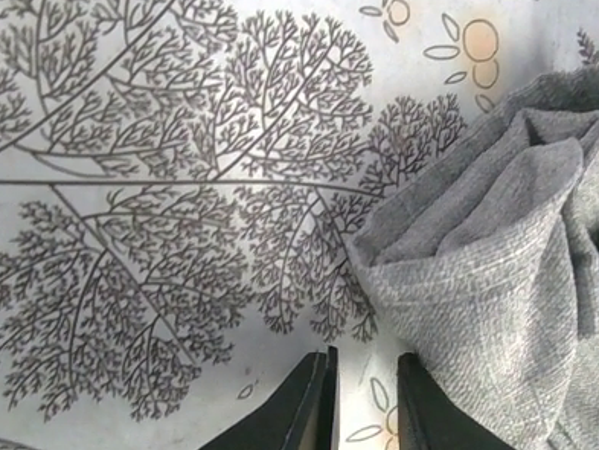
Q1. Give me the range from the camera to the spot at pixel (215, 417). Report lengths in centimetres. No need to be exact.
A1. 14 cm.

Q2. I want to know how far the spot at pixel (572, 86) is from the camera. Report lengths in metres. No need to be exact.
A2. 0.16 m.

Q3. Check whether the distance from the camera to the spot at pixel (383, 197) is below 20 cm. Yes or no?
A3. Yes.

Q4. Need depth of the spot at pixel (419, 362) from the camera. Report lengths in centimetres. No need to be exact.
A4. 13 cm.

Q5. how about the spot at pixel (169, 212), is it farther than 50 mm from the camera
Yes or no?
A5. Yes.

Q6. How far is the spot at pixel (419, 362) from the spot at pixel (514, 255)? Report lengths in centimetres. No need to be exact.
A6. 3 cm.

